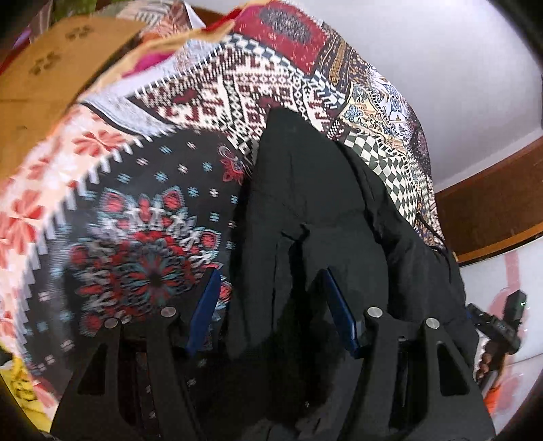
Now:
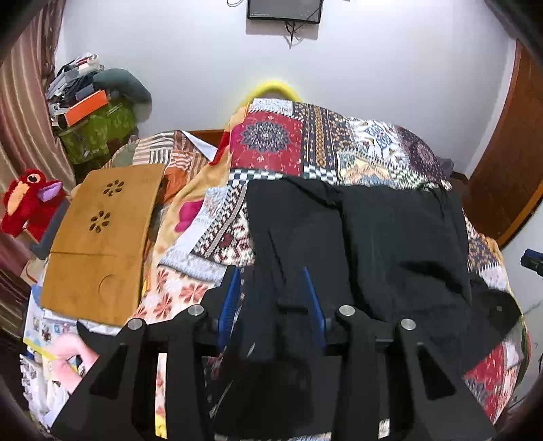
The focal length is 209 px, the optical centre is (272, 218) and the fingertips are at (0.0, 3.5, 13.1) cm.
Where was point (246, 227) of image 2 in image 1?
[221, 93]
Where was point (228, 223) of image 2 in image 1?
[198, 82]
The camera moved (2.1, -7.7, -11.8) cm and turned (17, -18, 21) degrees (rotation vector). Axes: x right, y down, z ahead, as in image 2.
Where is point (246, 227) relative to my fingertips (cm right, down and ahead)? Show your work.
Same point in image 1: (221, 93)
Lens distortion: too large to triangulate
Depth ≈ 37.5 cm
Right of the camera = (x - centre x) × depth / focal length = (246 - 272) × 37.5 / 209 = -4.7 cm
Down from the camera = (y - centre y) × depth / focal length = (227 - 218) × 37.5 / 209 = 1.6 cm
From the fingertips = (right, down, depth) - fingertips = (-4.7, 1.6, 37.5) - (0.0, 3.5, 13.1) = (-4.7, -1.9, 24.4) cm
Between the fingers? no
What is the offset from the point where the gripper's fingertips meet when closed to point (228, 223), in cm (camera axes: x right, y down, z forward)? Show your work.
Same point in image 1: (198, 82)
Lens distortion: too large to triangulate
Depth ≈ 38.2 cm
Right of the camera ≈ -8.2 cm
Down from the camera ≈ 0.9 cm
From the fingertips = (right, down, depth) - fingertips = (-8.2, 0.9, 38.2) - (0.0, 3.5, 13.1) = (-8.2, -2.6, 25.1) cm
Between the fingers? no
